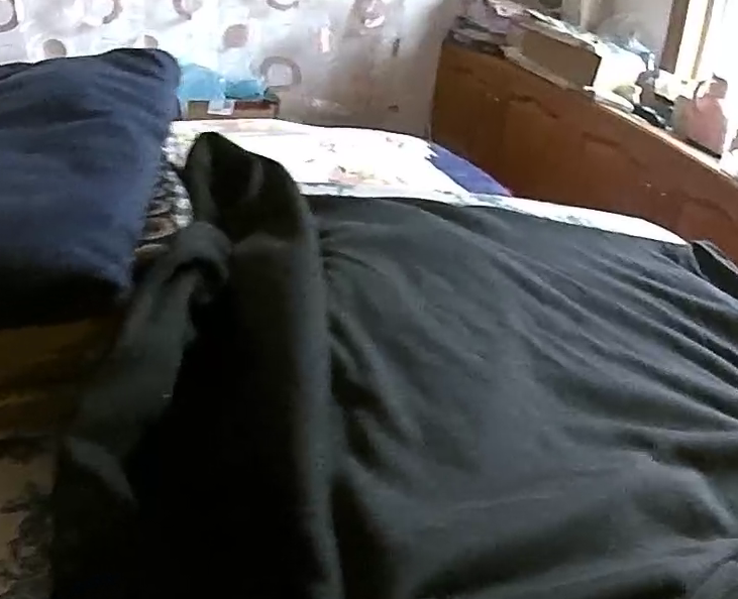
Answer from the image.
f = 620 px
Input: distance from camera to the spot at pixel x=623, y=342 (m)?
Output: 0.311 m
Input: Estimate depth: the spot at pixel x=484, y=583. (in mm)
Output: 142 mm
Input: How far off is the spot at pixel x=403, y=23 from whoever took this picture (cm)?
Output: 216.2 cm
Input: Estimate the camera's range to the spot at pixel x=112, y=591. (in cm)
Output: 11.8 cm
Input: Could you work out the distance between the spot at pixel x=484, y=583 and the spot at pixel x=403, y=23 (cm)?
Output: 230.1 cm
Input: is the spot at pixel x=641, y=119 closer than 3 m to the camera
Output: yes
